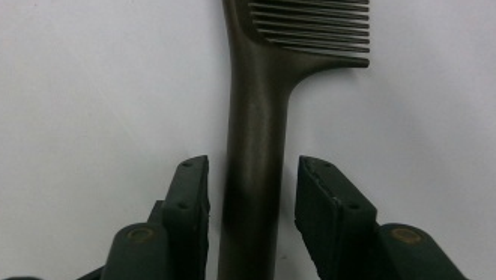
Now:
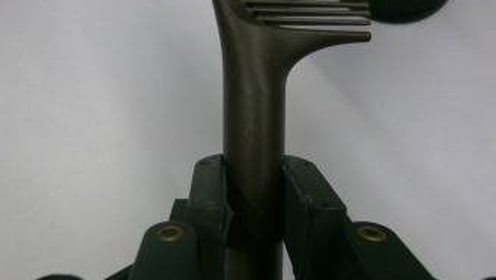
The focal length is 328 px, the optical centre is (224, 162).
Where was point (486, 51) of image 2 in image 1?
out of view
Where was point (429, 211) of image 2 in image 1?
out of view
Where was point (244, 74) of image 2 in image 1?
moved
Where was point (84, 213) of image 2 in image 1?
[18, 92]
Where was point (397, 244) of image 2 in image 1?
on the gripper
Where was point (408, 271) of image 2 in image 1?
on the gripper
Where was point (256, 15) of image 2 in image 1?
moved
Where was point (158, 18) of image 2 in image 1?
out of view
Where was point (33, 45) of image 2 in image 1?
out of view
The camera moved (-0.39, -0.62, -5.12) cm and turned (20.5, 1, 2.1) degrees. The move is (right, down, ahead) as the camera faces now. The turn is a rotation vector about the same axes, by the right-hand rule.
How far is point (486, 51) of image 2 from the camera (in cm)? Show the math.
Same point in image 1: out of view, so can't triangulate
Estimated depth ≈ 19.2 cm
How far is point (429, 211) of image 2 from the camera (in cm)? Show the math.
Same point in image 1: out of view, so can't triangulate
Estimated depth ≈ 16.6 cm
